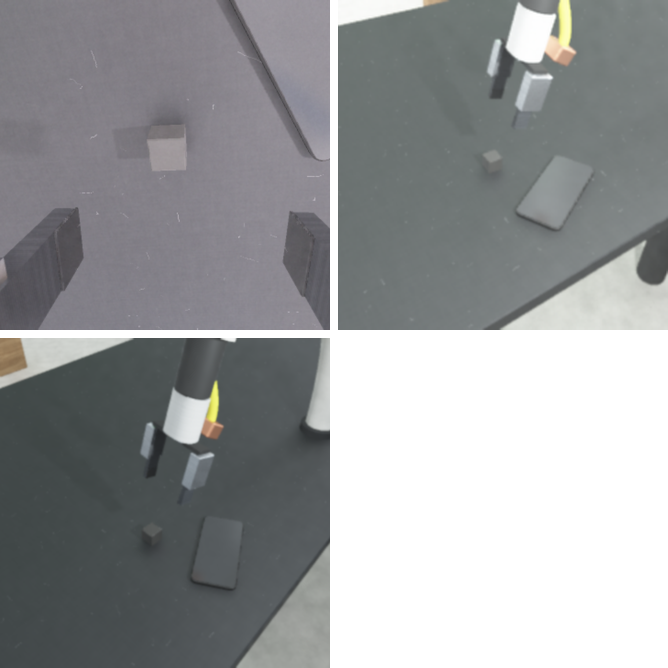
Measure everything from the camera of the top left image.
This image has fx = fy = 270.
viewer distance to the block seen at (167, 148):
18.0 centimeters
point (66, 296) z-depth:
32.4 centimeters
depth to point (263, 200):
22.5 centimeters
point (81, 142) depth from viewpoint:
21.2 centimeters
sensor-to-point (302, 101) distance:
17.1 centimeters
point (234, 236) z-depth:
25.0 centimeters
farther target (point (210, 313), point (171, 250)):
Point (210, 313)
